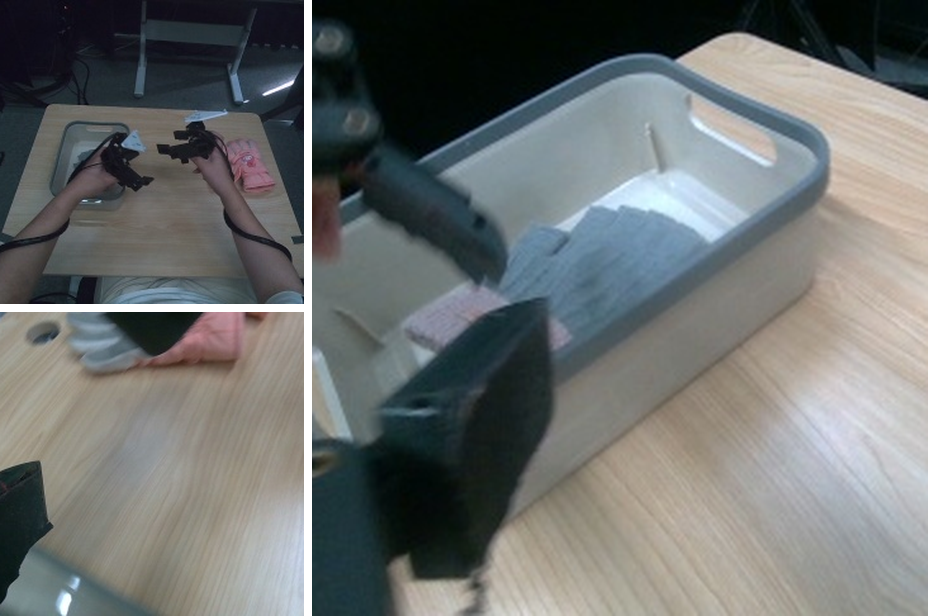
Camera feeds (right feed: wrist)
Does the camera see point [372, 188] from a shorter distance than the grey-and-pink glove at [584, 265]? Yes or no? yes
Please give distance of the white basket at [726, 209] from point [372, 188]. around 25.6 centimeters
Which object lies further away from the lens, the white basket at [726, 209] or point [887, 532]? the white basket at [726, 209]
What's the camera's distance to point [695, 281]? around 23.6 centimeters
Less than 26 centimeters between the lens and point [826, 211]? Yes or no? no
